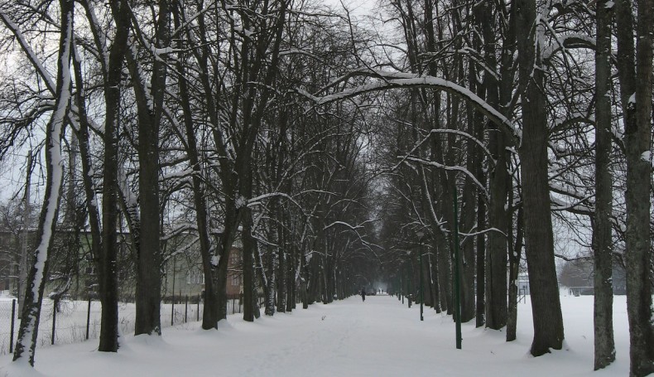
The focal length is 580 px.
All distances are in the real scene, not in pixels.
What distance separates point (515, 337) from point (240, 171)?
9.01 m

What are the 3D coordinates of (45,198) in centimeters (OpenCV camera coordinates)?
(-413, 15, 858)

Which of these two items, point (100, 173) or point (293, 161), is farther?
point (293, 161)

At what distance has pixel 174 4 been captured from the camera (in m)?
11.4

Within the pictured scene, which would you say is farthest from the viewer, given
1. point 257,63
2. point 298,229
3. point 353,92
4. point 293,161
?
point 298,229

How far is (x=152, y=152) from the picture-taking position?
42.3 ft

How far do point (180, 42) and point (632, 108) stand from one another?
9.63 m

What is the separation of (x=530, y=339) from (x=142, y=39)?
39.1ft

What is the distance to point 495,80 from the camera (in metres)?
17.3

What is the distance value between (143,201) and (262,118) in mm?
8503

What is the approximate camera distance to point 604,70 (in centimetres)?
920

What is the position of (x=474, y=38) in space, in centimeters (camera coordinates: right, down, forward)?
(492, -499, 1947)

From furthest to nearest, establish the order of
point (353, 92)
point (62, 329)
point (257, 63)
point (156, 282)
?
point (62, 329)
point (257, 63)
point (156, 282)
point (353, 92)

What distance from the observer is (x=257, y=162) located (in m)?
23.1

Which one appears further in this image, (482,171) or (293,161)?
(293,161)

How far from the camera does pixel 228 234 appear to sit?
17.2 meters

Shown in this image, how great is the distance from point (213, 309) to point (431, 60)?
9.32 metres

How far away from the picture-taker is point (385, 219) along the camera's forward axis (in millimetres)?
50062

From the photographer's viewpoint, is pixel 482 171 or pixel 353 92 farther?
pixel 482 171

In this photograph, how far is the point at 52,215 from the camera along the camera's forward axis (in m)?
8.54

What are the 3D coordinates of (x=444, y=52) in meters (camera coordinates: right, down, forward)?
(2.62, -3.04, 13.08)

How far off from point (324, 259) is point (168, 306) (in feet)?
50.7

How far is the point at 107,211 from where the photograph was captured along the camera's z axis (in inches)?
437
